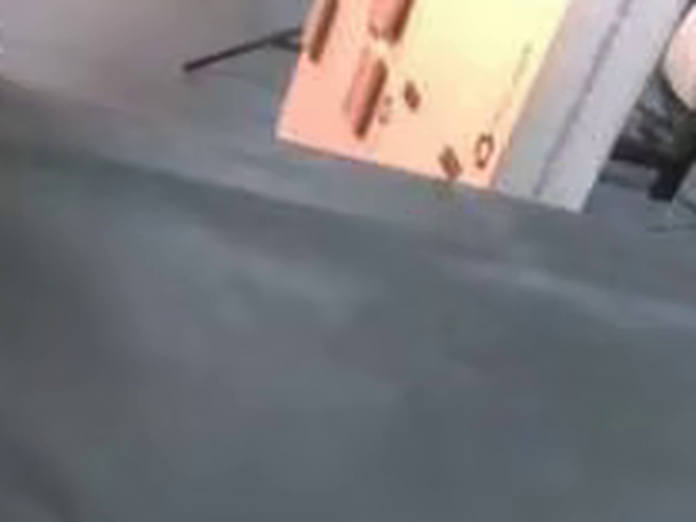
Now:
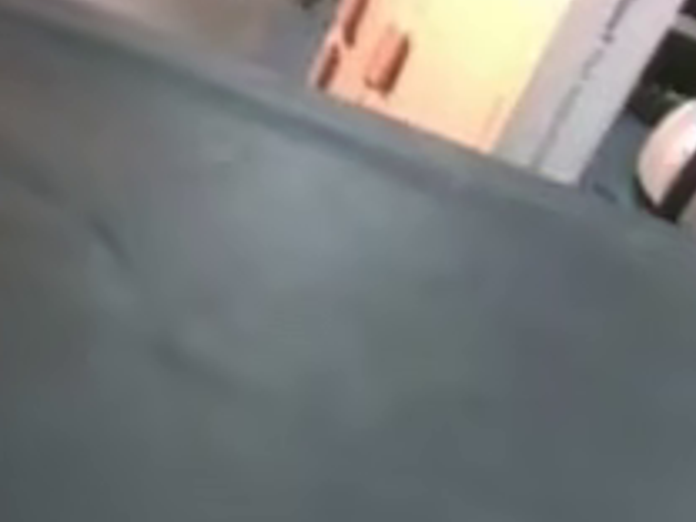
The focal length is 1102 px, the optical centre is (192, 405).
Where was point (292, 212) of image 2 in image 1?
[321, 382]
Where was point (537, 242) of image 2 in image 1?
[644, 345]
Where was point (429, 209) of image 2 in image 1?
[501, 325]
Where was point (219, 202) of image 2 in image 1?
[219, 390]
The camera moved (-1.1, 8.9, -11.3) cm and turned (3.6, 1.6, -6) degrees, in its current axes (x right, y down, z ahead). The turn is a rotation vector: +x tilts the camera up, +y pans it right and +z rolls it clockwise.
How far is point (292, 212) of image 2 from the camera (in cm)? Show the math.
In image 1: (321, 382)
Lens distortion: small
Corrected for the turn = (321, 382) rotated by (-3.6, -1.6, 6) degrees = (288, 463)
Shift in y = 463 − 212 = 251 px
Pixels from centre = 463 − 405 = 58 px
Depth = (focal length × move down − pixels from centre × move ahead) / shift = (1102 × 8.9 − 58 × (-11.3)) / 251 = (9807.8 − (-655.4)) / 251 = 10463.2 / 251 = 41.7 cm
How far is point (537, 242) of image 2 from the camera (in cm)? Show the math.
In image 1: (644, 345)
Lens distortion: small
Corrected for the turn = (644, 345) rotated by (-3.6, -1.6, 6) degrees = (609, 460)
Shift in y = 460 − 242 = 218 px
Pixels from centre = 460 − 405 = 55 px
Depth = (focal length × move down − pixels from centre × move ahead) / shift = (1102 × 8.9 − 55 × (-11.3)) / 218 = (9807.8 − (-621.5)) / 218 = 10429.3 / 218 = 47.8 cm
